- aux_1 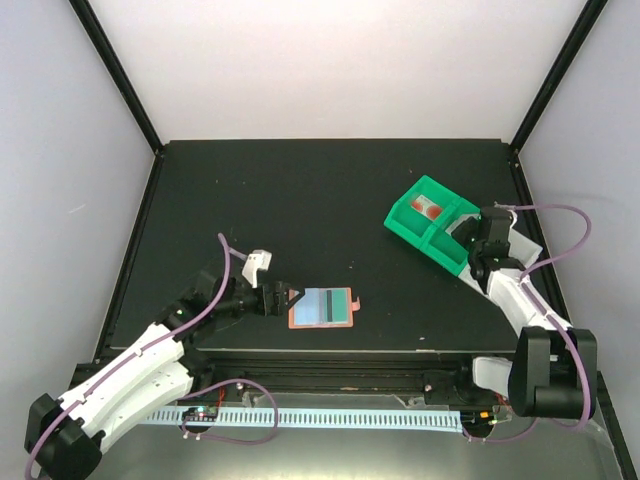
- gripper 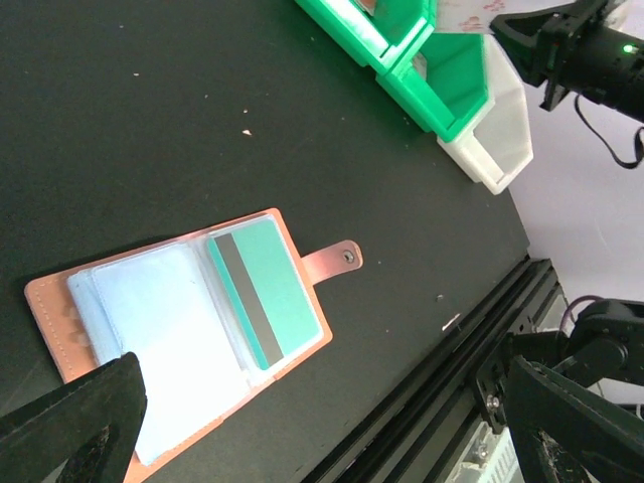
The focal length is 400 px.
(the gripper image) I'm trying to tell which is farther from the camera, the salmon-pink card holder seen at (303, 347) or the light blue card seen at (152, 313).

The salmon-pink card holder

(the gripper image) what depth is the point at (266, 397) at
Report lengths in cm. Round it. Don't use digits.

Twenty-four centimetres

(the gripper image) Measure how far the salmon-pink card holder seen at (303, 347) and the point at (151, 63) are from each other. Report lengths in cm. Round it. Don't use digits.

Twenty-one centimetres

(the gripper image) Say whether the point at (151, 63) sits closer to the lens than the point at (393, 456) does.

Yes

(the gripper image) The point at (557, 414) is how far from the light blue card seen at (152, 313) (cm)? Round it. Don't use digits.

Eighteen centimetres

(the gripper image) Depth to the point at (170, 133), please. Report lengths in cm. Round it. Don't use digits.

Twenty-four centimetres

